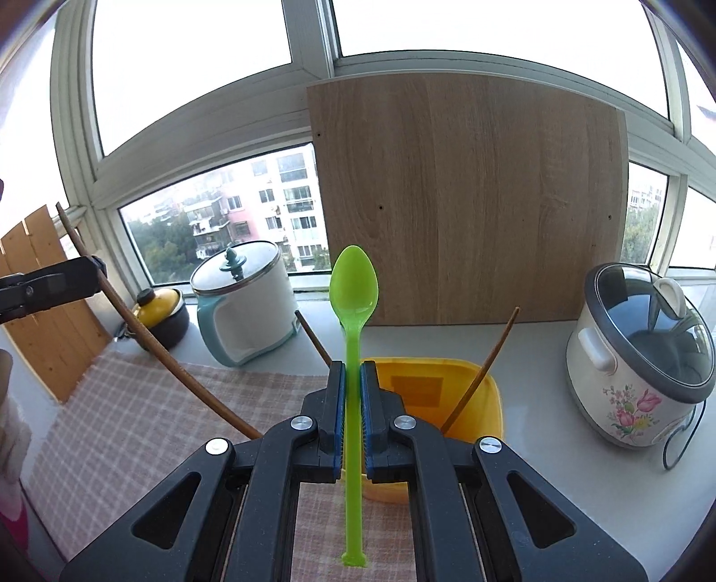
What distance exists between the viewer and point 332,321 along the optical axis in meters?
0.520

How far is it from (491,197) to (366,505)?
0.437 meters

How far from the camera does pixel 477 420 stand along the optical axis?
0.705 feet

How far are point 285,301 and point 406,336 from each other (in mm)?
215

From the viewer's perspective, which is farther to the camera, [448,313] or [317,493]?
[448,313]

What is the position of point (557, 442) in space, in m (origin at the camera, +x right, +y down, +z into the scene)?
(0.266, 0.189, 0.247)

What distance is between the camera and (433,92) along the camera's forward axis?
11.55 inches

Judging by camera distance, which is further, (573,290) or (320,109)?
(573,290)

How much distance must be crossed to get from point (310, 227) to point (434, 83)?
1.229 feet

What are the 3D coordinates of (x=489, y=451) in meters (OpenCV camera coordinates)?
(0.038, 0.043, 0.062)

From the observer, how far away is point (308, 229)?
1.853 feet

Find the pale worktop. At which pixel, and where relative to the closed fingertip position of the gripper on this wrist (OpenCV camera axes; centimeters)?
(537,358), offset (29.7, 6.2, 23.6)

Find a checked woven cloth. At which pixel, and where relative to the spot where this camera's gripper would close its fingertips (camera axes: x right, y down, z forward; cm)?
(134, 403), offset (-42.7, 17.0, 25.3)

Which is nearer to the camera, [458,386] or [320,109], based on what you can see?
[458,386]

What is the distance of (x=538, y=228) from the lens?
352mm

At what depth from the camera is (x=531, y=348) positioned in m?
0.385

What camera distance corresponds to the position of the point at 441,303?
44.7 cm

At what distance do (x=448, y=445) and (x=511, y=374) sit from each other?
0.360 meters

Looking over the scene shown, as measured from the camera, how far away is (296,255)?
609 mm
